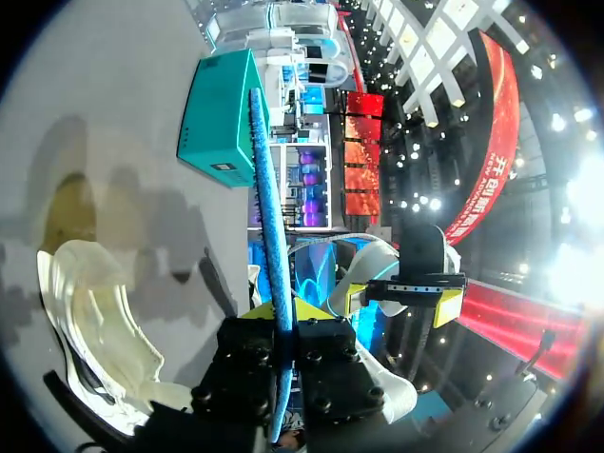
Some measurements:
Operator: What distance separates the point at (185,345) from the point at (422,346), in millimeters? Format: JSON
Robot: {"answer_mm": 6402}
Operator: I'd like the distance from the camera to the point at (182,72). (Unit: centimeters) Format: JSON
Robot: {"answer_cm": 28.6}
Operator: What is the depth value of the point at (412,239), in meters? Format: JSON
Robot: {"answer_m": 0.234}
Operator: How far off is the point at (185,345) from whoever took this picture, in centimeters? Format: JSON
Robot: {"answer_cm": 33.9}
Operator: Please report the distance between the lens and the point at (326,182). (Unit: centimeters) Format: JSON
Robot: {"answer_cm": 648.8}
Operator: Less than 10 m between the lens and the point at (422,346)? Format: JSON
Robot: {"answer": true}
